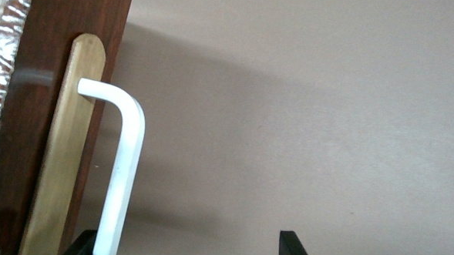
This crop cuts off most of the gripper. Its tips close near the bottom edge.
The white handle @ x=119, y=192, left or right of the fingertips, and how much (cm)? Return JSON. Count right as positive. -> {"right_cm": -2.7}
